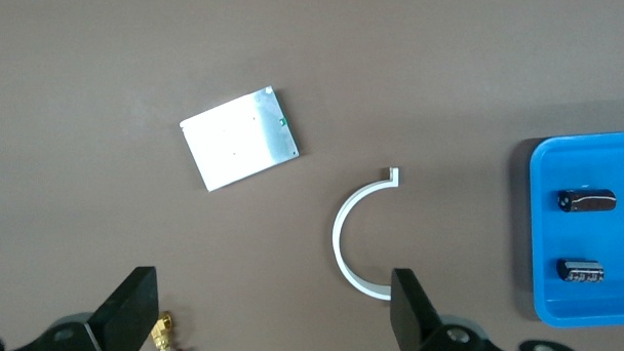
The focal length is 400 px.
| lateral move to align with the silver plate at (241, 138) (cm; use signs: + is right) | -7 |
| the silver plate axial distance ahead of gripper (cm) | 36 |
